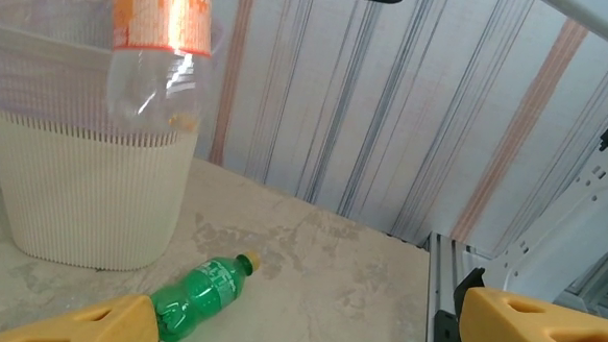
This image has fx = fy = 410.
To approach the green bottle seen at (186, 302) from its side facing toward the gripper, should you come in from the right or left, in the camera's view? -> Right
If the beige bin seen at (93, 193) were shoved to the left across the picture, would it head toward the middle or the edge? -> The edge
